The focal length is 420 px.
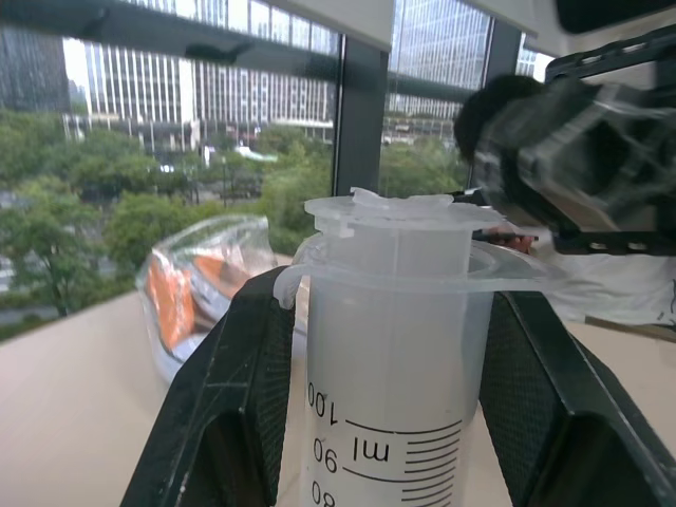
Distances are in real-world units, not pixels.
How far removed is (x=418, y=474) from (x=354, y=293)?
38mm

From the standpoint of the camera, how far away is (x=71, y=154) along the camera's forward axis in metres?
0.975

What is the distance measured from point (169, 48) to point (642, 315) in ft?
4.166

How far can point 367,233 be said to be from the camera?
0.077 m

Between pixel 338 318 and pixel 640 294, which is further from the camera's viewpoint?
pixel 640 294

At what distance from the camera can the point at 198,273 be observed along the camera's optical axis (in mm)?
407

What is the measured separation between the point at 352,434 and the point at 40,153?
3.699 feet

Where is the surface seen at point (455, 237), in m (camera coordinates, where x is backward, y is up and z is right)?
(-0.076, 0.003, 0.022)

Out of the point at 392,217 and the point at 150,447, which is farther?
the point at 392,217

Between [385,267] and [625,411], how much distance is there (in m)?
0.043

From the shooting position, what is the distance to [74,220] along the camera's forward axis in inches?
40.00

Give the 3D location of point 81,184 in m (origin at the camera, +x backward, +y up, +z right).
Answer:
(-1.004, 0.170, -0.626)

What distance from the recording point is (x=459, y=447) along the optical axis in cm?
8.3

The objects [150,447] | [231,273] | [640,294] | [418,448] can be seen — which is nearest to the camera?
[150,447]

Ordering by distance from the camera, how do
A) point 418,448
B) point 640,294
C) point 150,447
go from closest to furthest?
point 150,447, point 418,448, point 640,294

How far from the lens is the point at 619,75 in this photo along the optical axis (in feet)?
0.310

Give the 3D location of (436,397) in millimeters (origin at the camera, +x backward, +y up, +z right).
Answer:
(-77, -27, 19)

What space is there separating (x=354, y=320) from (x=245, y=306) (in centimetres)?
2.1

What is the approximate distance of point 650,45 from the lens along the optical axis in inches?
3.68

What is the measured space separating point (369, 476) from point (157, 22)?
3.744 ft

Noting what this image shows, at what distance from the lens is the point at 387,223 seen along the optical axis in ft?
0.250

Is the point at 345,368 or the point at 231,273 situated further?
the point at 231,273

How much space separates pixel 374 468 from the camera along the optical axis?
7.9 centimetres
